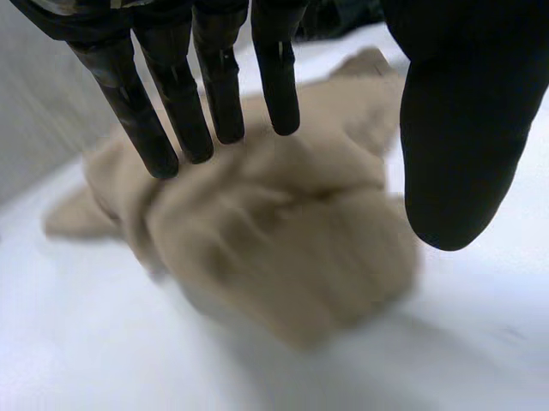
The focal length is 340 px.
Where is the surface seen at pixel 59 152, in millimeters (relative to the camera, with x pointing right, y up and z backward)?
(-431, 111, -667)

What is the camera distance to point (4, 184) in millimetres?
621

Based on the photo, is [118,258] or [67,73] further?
[67,73]

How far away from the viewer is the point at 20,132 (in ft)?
2.035

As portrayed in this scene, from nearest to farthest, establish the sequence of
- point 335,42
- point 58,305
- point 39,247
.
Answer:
point 58,305
point 39,247
point 335,42

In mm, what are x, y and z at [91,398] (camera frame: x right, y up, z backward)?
(-131, -136, -238)

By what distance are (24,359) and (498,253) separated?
1.224 ft

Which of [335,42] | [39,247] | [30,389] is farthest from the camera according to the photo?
[335,42]

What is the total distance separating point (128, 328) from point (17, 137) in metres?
0.549

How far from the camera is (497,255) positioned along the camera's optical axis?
8.61 inches

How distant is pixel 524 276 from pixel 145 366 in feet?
0.856

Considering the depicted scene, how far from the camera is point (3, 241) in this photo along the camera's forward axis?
490 millimetres

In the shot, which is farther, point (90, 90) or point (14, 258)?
point (90, 90)

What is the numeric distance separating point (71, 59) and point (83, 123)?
0.122 meters

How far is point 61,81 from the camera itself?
644 millimetres

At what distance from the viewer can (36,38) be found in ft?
1.992

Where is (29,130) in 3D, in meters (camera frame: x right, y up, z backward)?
(-0.463, 0.147, -0.628)

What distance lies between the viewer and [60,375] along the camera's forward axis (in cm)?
25.8

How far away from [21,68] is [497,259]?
0.770 m

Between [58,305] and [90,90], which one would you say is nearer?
[58,305]

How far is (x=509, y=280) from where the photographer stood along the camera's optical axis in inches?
8.09

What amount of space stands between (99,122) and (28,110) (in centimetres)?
12.0

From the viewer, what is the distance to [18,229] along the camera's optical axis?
509 millimetres
